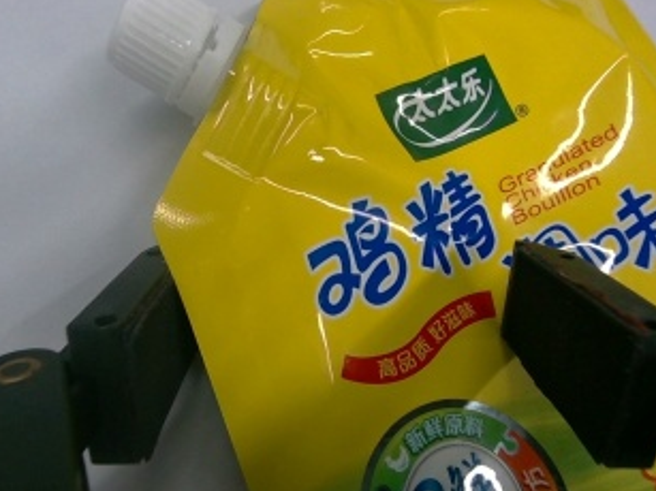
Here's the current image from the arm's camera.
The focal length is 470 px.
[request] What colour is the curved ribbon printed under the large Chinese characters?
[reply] The curved ribbon is red.
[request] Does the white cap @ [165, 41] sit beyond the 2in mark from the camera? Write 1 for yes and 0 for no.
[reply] 1
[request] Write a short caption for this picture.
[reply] Chicken bouillon pouch near a gripper
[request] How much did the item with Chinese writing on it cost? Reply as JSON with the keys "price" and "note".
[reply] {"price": null, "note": "The photo doesn't show what it cost, so I can't tell."}
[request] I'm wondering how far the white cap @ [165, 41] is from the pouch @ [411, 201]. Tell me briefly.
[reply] Close to 2.4in.
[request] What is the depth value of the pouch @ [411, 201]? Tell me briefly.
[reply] Depth: 4.3in.
